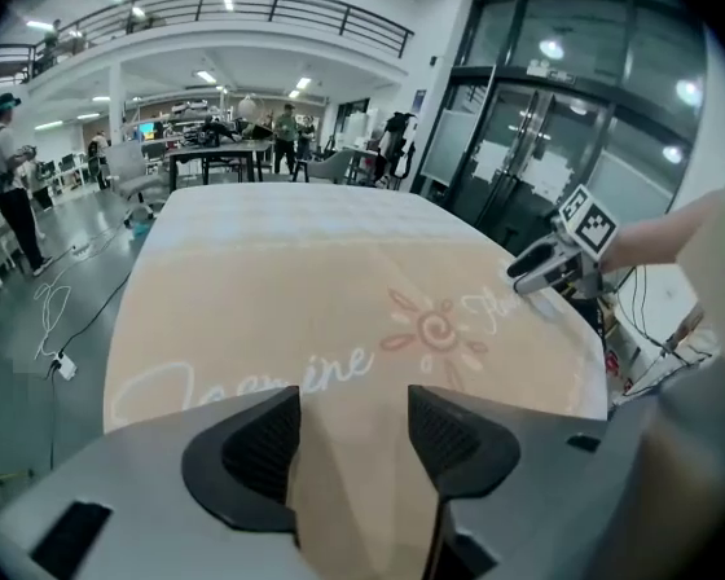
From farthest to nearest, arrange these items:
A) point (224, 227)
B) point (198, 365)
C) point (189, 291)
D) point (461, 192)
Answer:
point (461, 192)
point (224, 227)
point (189, 291)
point (198, 365)

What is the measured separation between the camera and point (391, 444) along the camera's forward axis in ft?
0.340

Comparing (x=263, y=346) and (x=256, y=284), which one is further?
(x=256, y=284)

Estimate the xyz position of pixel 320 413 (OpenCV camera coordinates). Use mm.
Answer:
(-25, 76, 106)

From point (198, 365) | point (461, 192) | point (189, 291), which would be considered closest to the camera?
point (198, 365)

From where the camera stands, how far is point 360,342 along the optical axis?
15.3 centimetres

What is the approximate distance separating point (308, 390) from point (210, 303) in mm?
107

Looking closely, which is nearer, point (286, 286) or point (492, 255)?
point (286, 286)

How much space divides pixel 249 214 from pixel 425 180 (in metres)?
4.003

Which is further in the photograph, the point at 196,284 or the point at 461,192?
the point at 461,192

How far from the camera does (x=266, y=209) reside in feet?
0.930

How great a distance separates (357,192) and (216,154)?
1088 millimetres

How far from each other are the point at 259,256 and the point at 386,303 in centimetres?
14.4

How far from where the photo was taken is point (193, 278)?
0.144 meters

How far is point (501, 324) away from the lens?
222 mm

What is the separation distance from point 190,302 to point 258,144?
1675 millimetres

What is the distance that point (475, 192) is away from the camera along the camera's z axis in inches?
98.55

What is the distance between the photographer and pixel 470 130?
2.316 m

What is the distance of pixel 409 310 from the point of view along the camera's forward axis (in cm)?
19.7

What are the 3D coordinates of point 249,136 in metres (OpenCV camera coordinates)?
(-0.937, -1.315, 1.254)

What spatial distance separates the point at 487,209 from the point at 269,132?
2783mm

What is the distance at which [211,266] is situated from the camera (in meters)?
0.162

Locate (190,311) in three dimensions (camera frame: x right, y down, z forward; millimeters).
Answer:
(-136, 16, 122)
